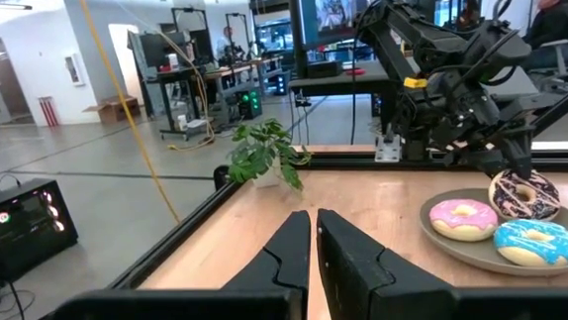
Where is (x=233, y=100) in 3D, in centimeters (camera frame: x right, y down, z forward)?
(-76.9, -89.1, 480.8)

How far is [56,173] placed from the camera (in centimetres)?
367.8

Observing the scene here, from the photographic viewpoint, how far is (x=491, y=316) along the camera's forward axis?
0.118 feet

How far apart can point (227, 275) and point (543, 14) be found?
13.856ft

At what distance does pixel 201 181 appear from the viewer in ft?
9.622

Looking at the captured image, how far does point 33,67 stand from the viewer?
5292mm

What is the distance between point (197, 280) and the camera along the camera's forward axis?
435 millimetres

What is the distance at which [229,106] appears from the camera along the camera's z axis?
4.735 metres

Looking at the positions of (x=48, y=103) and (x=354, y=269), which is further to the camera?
(x=48, y=103)

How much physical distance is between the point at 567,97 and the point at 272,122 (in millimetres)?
541

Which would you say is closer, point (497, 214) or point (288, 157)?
point (497, 214)

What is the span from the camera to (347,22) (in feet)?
4.270

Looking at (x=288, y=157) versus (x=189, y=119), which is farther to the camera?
(x=189, y=119)

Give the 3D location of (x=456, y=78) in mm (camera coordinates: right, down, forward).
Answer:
(266, -125, 495)

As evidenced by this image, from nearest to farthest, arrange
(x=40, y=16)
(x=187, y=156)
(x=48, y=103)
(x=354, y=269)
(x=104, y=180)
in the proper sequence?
(x=354, y=269), (x=104, y=180), (x=187, y=156), (x=40, y=16), (x=48, y=103)

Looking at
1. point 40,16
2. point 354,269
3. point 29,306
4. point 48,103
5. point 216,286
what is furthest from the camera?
point 48,103

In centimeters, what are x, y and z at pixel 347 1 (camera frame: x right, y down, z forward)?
(25.4, -63.2, 127.9)

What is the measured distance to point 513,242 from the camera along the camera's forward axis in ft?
1.254

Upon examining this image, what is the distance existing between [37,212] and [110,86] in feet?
13.959

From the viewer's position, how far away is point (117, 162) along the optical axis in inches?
149.44

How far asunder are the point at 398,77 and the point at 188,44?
4215mm

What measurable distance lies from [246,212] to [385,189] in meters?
0.266

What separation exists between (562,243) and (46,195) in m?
2.553
